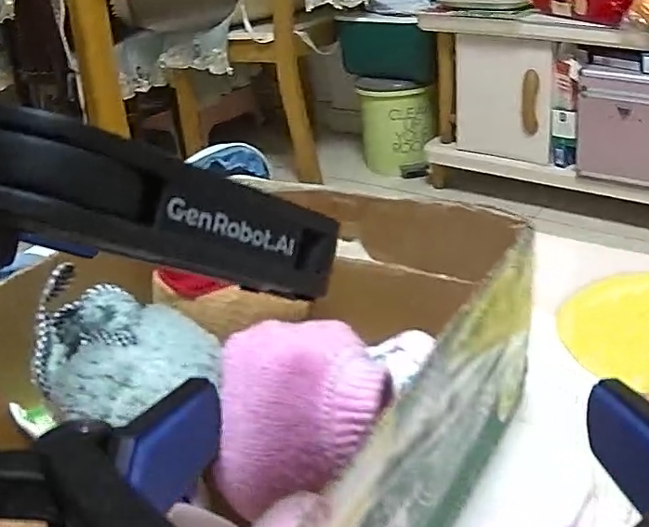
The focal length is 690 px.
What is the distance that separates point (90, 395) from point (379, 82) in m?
1.404

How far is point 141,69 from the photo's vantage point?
155.3 cm

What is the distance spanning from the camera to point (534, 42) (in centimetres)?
122.2

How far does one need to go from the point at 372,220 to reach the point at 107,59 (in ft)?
4.174

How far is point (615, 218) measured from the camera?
4.221 feet

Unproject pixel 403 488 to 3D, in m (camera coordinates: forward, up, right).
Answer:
(0.202, -0.069, 0.023)

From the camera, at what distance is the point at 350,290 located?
339mm

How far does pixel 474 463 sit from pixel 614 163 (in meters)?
1.077

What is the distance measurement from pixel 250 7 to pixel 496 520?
1371mm

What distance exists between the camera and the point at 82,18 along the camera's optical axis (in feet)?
4.437

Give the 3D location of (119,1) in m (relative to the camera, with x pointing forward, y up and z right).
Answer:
(1.439, 0.582, -0.479)

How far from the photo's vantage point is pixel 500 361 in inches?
10.48

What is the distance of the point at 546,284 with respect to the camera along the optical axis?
416 millimetres

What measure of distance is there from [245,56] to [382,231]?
1270 mm

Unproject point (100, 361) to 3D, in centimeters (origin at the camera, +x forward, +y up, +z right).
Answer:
(23.9, -3.6, -8.1)

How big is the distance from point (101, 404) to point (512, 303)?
0.521 feet

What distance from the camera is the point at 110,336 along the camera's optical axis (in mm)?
248

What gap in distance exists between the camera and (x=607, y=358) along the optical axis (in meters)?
0.341

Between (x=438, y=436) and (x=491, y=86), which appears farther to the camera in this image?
(x=491, y=86)
